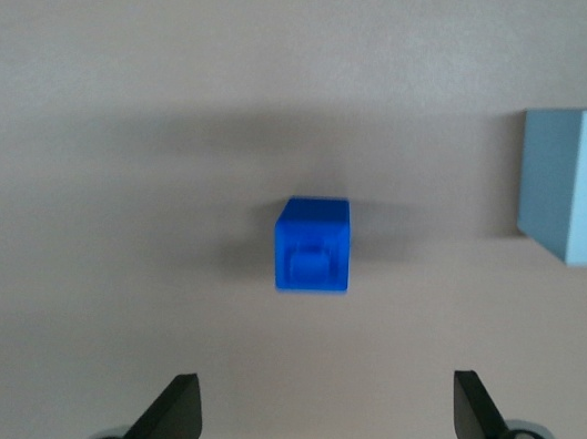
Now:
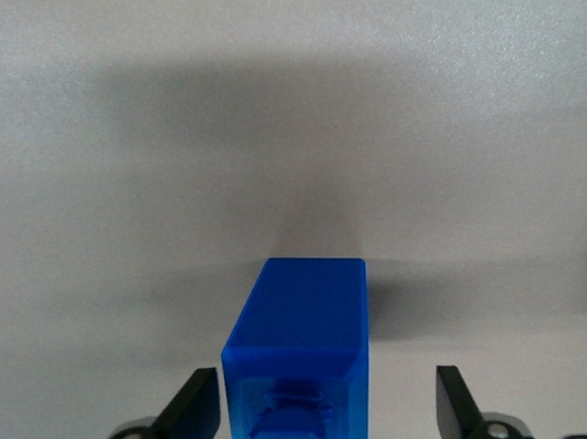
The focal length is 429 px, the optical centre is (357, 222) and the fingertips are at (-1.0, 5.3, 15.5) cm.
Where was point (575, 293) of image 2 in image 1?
[473, 223]
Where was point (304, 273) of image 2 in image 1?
[313, 202]
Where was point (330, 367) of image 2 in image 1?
[331, 230]
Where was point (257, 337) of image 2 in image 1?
[293, 220]
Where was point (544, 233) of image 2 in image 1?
[452, 185]
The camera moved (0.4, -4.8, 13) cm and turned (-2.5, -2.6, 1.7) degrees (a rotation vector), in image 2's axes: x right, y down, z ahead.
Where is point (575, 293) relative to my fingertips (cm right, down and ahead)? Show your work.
Same point in image 1: (473, 223)
Lens distortion: small
With the camera's turn undone = (473, 223) rotated by (2.5, 2.6, -1.7) degrees = (494, 200)
Shift in y = 200 − 293 = -93 px
Pixels from centre = 200 − 222 = -22 px
Depth = (focal length × move down − pixels from centre × move ahead) ÷ shift = (429 × (-4.8) − (-22) × 13) ÷ (-93) = (-2059.2 − (-286)) ÷ (-93) = -1773.2 ÷ (-93) = 19.1 cm
Right of the camera = (x − centre x) × depth ÷ focal length = (575 − 357) × 19.1 ÷ 429 = 9.7 cm
Down from the camera = (y − centre y) × depth ÷ focal length = (293 − 222) × 19.1 ÷ 429 = 3.2 cm
Offset = (right, down, depth) − fingertips = (9.7, 3.2, 19.1) − (-1.0, 5.3, 15.5) = (10.7, -2.1, 3.6) cm
Would the fingertips close on that exact spot? no
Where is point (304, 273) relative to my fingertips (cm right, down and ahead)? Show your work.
Same point in image 1: (313, 202)
Lens distortion: small
With the camera's turn undone = (313, 202) rotated by (2.5, 2.6, -1.7) degrees = (332, 184)
Shift in y = 184 − 273 = -89 px
Pixels from centre = 184 − 222 = -38 px
Depth = (focal length × move down − pixels from centre × move ahead) ÷ shift = (429 × (-4.8) − (-38) × 13) ÷ (-89) = (-2059.2 − (-494)) ÷ (-89) = -1565.2 ÷ (-89) = 17.6 cm
Right of the camera = (x − centre x) × depth ÷ focal length = (304 − 357) × 17.6 ÷ 429 = -2.2 cm
Down from the camera = (y − centre y) × depth ÷ focal length = (273 − 222) × 17.6 ÷ 429 = 2.1 cm
Offset = (right, down, depth) − fingertips = (-2.2, 2.1, 17.6) − (-1.0, 5.3, 15.5) = (-1.2, -3.2, 2.1) cm
Would the fingertips close on that exact spot? no
